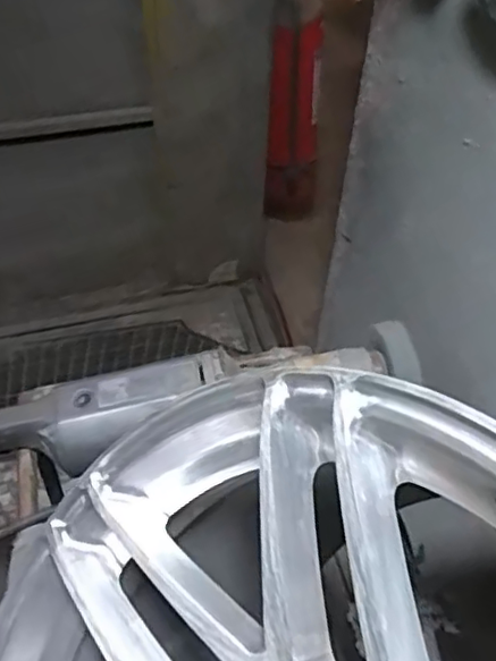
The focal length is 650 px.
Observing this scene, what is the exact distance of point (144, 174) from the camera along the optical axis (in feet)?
4.80

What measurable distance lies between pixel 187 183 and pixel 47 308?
457mm

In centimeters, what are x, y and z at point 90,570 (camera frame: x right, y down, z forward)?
(-10.7, 16.1, 45.4)

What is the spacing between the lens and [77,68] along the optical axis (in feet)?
4.00

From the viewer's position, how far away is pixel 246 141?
149.5 centimetres

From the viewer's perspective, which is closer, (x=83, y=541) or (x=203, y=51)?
(x=83, y=541)

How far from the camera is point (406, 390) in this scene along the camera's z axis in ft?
1.00

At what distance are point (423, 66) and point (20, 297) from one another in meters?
1.12

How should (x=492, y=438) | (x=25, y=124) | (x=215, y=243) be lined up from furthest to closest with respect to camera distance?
(x=215, y=243) → (x=25, y=124) → (x=492, y=438)

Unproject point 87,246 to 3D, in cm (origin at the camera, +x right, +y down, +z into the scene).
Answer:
(-38.0, -20.2, 152.9)

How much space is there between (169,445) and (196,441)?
0.064ft

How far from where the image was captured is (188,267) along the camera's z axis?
1636 mm

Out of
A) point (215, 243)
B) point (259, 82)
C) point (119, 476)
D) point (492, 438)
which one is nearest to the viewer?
point (492, 438)

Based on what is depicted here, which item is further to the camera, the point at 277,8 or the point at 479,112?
the point at 277,8

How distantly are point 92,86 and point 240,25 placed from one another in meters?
0.34

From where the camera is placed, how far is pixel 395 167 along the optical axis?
84.8 centimetres

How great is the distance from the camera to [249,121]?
146.5cm

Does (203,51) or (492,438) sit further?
(203,51)

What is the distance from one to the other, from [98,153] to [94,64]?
0.19 m

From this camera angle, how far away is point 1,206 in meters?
1.39

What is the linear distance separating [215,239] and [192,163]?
21.3 cm

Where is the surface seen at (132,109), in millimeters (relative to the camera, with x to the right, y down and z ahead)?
(-242, -463, 1320)

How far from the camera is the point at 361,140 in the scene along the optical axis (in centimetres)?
89.3
